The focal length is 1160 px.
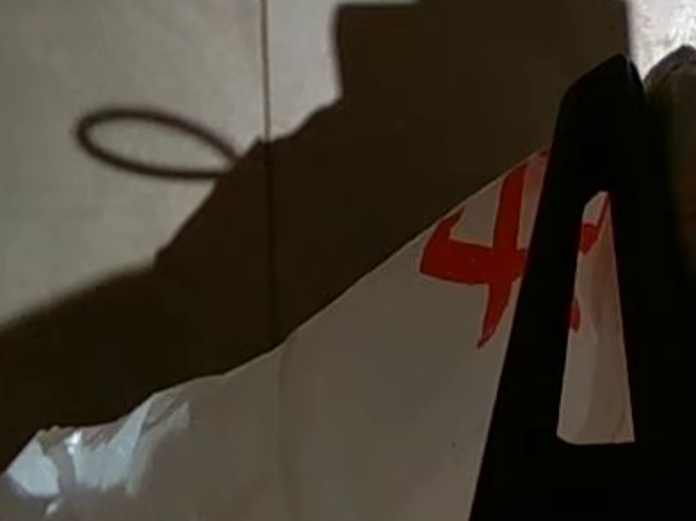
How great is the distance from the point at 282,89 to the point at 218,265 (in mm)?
87

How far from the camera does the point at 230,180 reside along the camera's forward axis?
1.784ft

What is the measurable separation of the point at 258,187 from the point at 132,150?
6.1cm

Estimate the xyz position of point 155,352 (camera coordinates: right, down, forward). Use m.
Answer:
(-0.086, 0.041, 0.567)

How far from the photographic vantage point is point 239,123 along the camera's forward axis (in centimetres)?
53.8

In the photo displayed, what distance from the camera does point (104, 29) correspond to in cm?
54.4

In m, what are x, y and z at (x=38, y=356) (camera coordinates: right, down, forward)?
(-0.141, 0.043, 0.579)

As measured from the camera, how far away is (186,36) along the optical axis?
1.759 feet

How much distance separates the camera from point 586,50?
49.9 cm

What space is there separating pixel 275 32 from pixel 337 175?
0.07 meters

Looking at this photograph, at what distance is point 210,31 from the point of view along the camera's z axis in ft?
1.75

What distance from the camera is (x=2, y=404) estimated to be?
23.13 inches

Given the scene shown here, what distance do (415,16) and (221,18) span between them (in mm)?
88

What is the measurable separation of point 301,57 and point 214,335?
0.442ft

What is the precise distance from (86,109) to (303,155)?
10.2 cm

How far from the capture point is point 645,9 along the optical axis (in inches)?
19.29

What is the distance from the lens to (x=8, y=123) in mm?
561

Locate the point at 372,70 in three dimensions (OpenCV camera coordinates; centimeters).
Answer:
(1.1, -8.6, 52.1)
